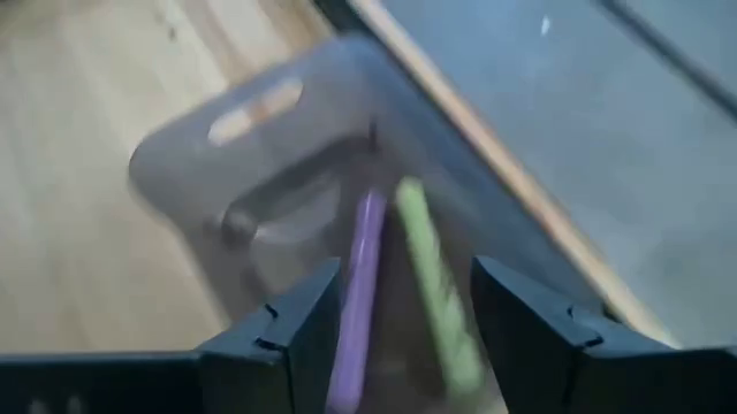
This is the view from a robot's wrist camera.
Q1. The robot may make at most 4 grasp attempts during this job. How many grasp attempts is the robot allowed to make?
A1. The robot is allowed at most 4 grasp attempts.

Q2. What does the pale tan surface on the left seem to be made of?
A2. Wood

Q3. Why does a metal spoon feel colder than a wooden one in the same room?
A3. Metal conducts heat away from your hand faster than wood does.

Q4. Quick check: how far is the purple marker at (359, 276) from the spot at pixel (116, 319)? No need to be exact.
A4. I get 6 inches.

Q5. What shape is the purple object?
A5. Long and thin, like a stick

Q6. If I'm looking through this camera, how far away is the spot at pixel (319, 89)? No need to be exact.
A6. Roughly 9 inches.

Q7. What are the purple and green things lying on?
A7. A grey board with a slot

